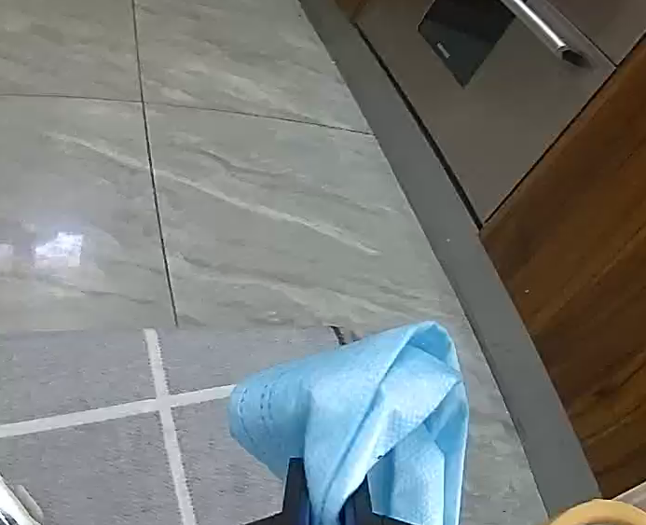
Input: Check: the blue face mask @ [382, 413] nearer than 7 cm to camera? Write 1 for yes and 0 for no. Don't guess: give 'missing' if it isn't shown.
Output: 0
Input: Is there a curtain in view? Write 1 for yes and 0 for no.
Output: 0
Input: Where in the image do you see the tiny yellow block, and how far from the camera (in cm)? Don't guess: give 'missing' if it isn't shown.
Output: missing
